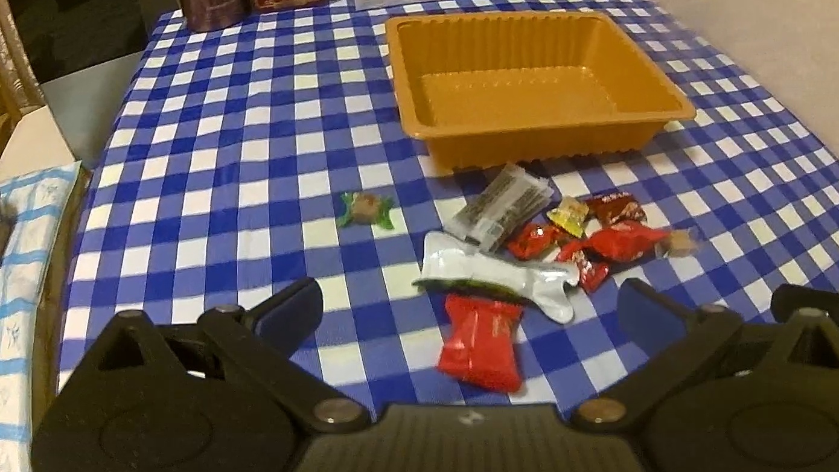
Which way, right or left, is the wrong direction to pan the camera to centre the checked worktop at <242, 165>?
A: right B: left
A
Would the left-right distance between the checked worktop at <242, 165> and the red packet at <483, 349> start shrinking if the checked worktop at <242, 165> rolled toward the right of the picture?
A: no B: yes
B
If paint floods the photo upward from the bottom, does the checked worktop at <242, 165> stay clear of it longer than the red packet at <483, 349>?
A: no B: yes
B
Would the red packet at <483, 349> lead if the red packet at <483, 349> and the checked worktop at <242, 165> got reeled in toward the camera together?
A: yes B: no
A
If the picture were mirrored top-to-bottom, would the red packet at <483, 349> then sit nearer the top edge than the checked worktop at <242, 165>?
A: yes B: no
A
